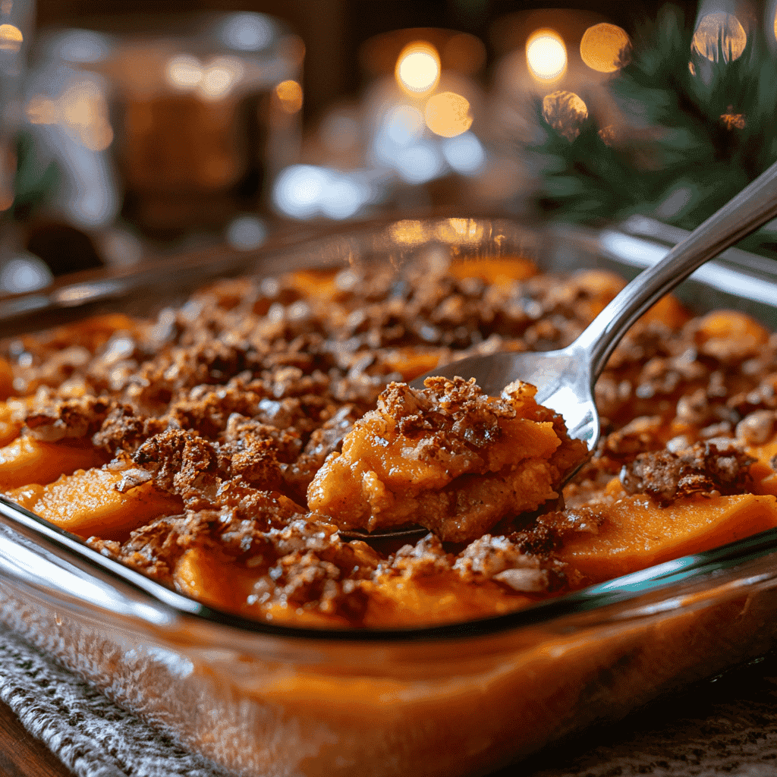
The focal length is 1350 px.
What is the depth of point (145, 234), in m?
0.57
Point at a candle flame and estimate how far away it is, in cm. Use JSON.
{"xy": [418, 67], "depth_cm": 70.8}
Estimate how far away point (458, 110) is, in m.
0.71
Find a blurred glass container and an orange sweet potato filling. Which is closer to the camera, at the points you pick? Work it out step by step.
Blurred glass container: pixel (166, 117), depth ≈ 56.4 cm
Orange sweet potato filling: pixel (443, 460), depth ≈ 33.7 cm
Compare the depths: 33.7 < 56.4
Closer to the camera: orange sweet potato filling
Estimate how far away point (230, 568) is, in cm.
32.8
